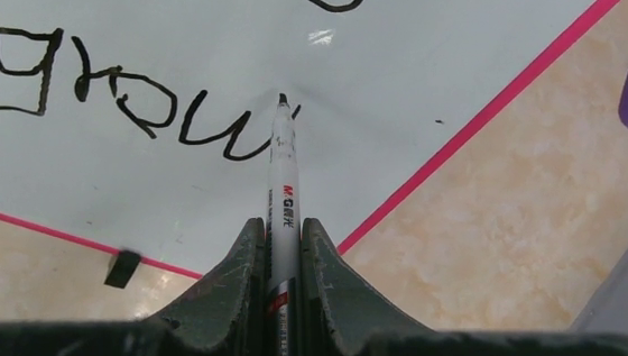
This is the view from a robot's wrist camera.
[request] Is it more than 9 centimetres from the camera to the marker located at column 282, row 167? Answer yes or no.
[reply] Yes
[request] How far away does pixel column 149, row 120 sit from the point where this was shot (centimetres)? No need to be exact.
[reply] 20
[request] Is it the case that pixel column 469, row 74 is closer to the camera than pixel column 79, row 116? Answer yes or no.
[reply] Yes
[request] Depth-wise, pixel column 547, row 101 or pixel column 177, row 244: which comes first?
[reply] pixel column 177, row 244
